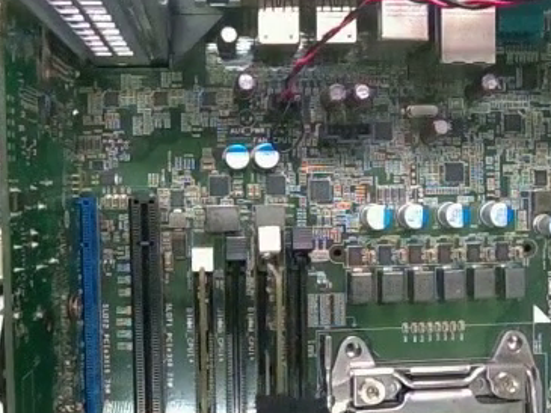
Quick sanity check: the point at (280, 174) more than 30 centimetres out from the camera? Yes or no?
no
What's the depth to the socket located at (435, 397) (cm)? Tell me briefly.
The depth of the socket located at (435, 397) is 20.1 centimetres.
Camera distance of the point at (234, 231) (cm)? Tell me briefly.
Looking through the camera, the point at (234, 231) is about 19.5 centimetres away.
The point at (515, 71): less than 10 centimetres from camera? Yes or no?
no
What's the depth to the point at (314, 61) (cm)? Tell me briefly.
Measured from the camera, the point at (314, 61) is 19.7 centimetres away.
